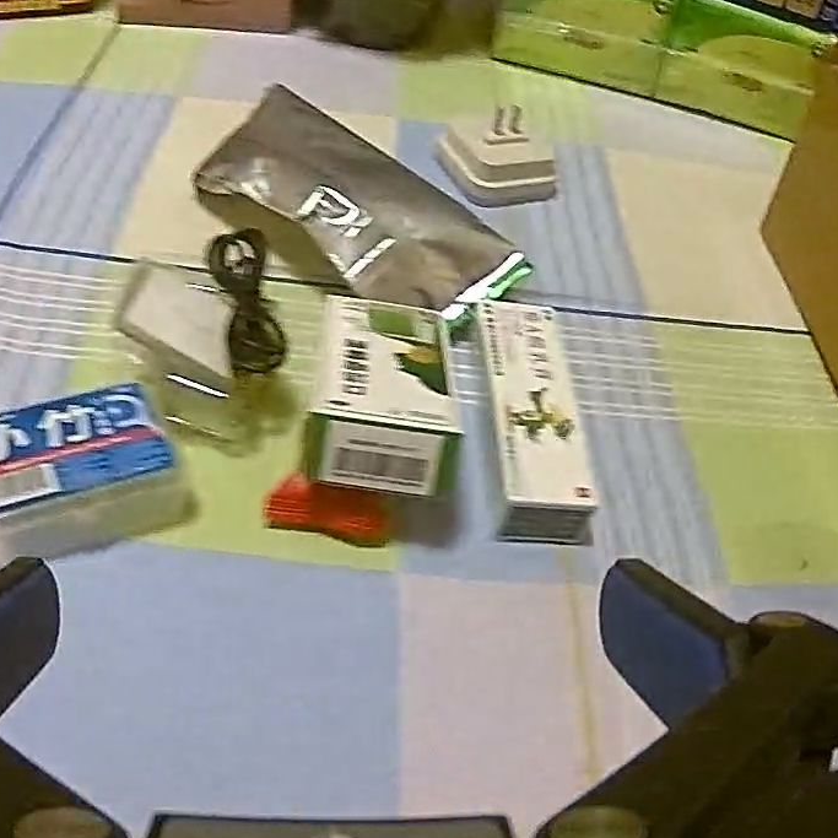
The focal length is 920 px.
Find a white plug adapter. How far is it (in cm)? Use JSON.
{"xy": [498, 157], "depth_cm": 52.0}
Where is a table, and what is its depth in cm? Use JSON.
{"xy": [228, 709], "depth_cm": 29.8}
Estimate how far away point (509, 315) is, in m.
0.43
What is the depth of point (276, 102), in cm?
50.2
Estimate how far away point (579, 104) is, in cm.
63.4
